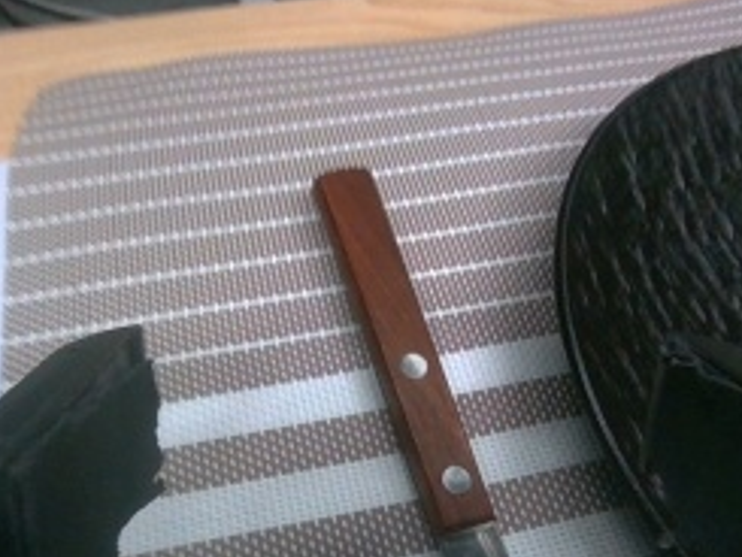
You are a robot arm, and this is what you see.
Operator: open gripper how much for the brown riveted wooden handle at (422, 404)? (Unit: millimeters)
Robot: Approximately 13mm
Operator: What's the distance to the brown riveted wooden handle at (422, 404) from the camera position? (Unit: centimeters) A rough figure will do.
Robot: Approximately 14cm
